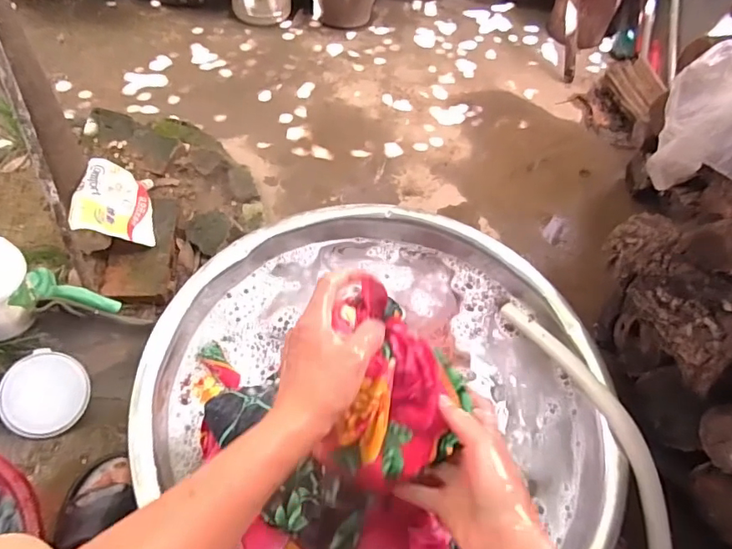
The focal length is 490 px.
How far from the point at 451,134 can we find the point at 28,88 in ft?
3.018

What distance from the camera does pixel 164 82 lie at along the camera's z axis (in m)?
1.281

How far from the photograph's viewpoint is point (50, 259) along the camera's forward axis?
861 millimetres

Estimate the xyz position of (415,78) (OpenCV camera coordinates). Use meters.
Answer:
(0.140, -0.559, 1.374)

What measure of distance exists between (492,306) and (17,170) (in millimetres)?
984

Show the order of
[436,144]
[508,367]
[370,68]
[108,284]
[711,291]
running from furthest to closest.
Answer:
[370,68]
[436,144]
[108,284]
[508,367]
[711,291]

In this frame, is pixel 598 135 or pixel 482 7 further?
pixel 482 7

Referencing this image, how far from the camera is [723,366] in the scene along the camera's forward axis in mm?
622

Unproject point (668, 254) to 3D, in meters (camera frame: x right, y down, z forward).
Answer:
(0.423, -0.029, 0.698)

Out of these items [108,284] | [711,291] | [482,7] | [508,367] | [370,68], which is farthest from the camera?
[482,7]

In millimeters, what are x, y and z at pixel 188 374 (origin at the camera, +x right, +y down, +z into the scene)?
(-253, 140, 708)

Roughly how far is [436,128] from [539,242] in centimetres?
41.6

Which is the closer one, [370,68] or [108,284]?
[108,284]

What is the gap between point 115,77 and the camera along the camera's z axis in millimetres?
1276

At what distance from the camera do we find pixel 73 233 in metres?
0.797

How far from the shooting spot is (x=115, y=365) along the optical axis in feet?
2.653

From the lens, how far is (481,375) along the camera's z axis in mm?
767

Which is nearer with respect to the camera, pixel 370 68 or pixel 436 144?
pixel 436 144

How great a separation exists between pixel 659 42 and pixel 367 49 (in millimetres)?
817

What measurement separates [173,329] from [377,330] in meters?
0.400

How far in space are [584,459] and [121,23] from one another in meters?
1.600

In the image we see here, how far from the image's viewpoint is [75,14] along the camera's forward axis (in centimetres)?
140.8

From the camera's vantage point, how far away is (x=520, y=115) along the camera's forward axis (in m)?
1.356
